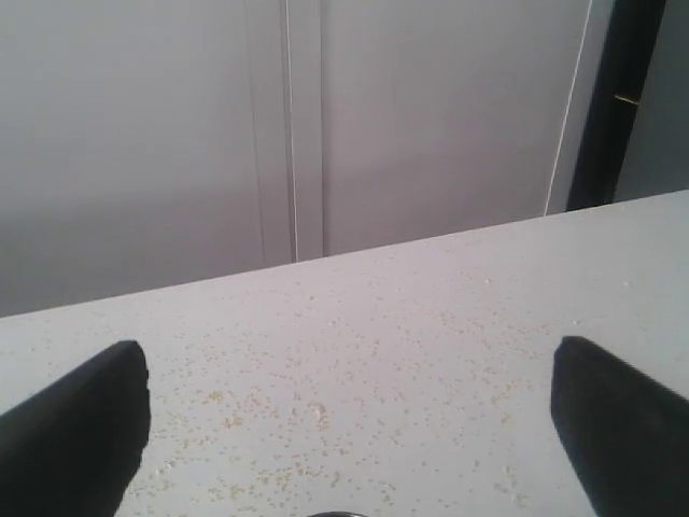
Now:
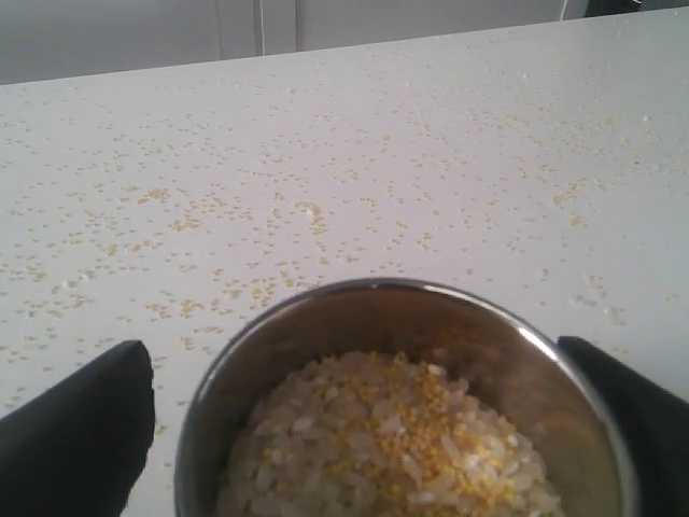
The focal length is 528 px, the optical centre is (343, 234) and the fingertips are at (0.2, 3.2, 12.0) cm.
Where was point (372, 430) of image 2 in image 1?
out of view
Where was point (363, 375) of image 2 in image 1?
out of view
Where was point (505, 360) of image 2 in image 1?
out of view
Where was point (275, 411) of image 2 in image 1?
out of view
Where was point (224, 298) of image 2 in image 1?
[257, 484]
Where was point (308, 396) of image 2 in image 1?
out of view
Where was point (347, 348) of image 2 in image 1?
out of view
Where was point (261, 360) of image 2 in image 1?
out of view
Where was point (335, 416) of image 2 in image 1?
out of view
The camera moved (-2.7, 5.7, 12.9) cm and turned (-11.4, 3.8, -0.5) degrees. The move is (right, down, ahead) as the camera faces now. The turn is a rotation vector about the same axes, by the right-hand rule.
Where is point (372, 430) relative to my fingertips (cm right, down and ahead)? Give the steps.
Match in image 1: out of view, so can't triangulate
Depth ~ 9.9 cm
Right of the camera = (x - centre x) * depth / focal length = (372 - 343) * 9.9 / 528 = 0.5 cm
Down from the camera = (y - centre y) * depth / focal length = (430 - 234) * 9.9 / 528 = 3.7 cm
Offset = (right, down, depth) - fingertips = (0.5, 3.7, 9.9) - (0.2, 3.2, 12.0) = (0.3, 0.5, -2.1) cm
Would closing now pinch that exact spot? yes
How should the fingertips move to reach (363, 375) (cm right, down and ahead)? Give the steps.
Match in image 1: out of view, so can't triangulate
Depth ~ 10.9 cm
Right of the camera = (x - centre x) * depth / focal length = (363 - 343) * 10.9 / 528 = 0.4 cm
Down from the camera = (y - centre y) * depth / focal length = (375 - 234) * 10.9 / 528 = 2.9 cm
Offset = (right, down, depth) - fingertips = (0.4, 2.9, 10.9) - (0.2, 3.2, 12.0) = (0.2, -0.3, -1.1) cm
Would closing now pinch that exact spot? yes
